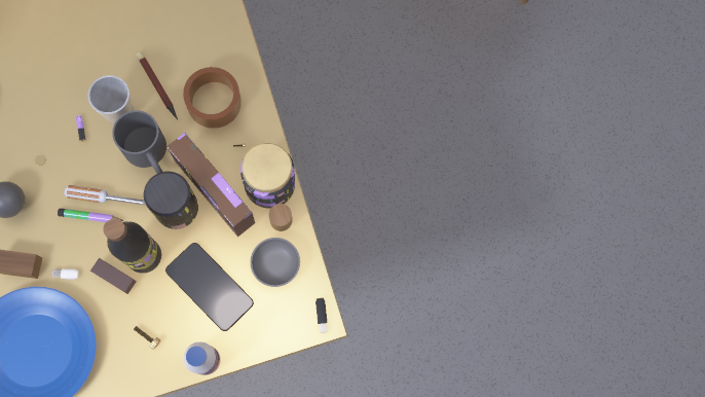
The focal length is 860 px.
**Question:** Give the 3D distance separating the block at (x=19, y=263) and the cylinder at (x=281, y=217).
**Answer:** approximately 1.4ft

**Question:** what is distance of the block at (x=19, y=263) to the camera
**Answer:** approximately 4.6ft

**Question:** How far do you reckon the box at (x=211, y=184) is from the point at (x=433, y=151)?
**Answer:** approximately 3.0ft

